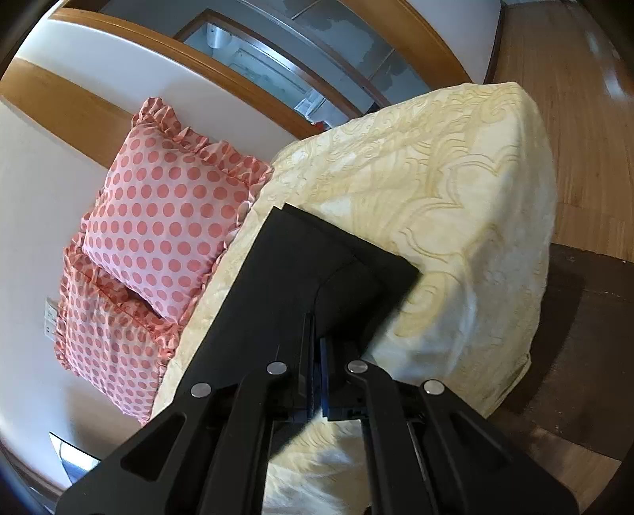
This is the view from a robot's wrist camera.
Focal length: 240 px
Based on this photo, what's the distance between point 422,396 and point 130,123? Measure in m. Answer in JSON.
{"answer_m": 0.795}
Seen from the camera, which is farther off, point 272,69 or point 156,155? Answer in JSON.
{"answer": "point 272,69"}
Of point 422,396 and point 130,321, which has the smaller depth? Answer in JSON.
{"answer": "point 422,396"}
